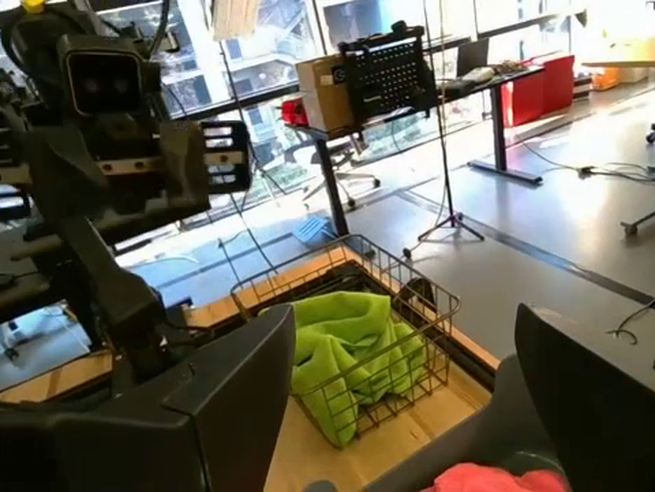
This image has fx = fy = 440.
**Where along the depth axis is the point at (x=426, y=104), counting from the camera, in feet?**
8.1

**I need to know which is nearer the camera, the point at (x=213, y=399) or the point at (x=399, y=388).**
point at (x=213, y=399)

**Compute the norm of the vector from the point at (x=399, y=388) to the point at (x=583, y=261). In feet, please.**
6.6

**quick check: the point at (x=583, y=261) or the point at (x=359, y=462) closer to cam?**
point at (x=359, y=462)

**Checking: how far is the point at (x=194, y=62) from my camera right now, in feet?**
11.2

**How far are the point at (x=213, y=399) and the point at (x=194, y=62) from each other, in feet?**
12.4

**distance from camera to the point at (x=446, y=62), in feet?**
9.8

